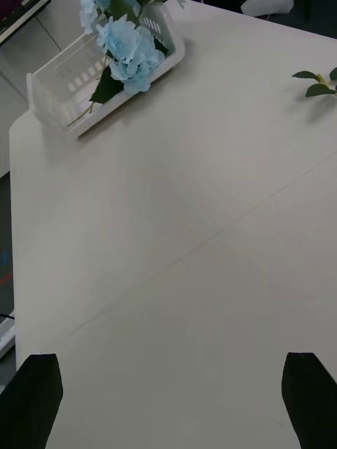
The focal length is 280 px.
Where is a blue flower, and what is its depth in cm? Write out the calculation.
Position in the image: (133, 55)
Edge pixels: (110, 18), (149, 86)
Span in the image = √((149 − 110)² + (86 − 18)²) = 78 px
Real span ≈ 16.3 cm
Distance = focal length × real span / span in the image = 280 × 16.3 / 78 = 58.5 cm
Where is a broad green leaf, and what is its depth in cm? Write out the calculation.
Position in the image: (107, 88)
Edge pixels: (99, 83), (117, 92)
Span in the image = √((117 − 99)² + (92 − 83)²) = 20 px
Real span ≈ 4.4 cm
Distance = focal length × real span / span in the image = 280 × 4.4 / 20 = 61.6 cm
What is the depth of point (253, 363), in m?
0.280
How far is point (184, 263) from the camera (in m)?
0.376
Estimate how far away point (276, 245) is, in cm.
33.2
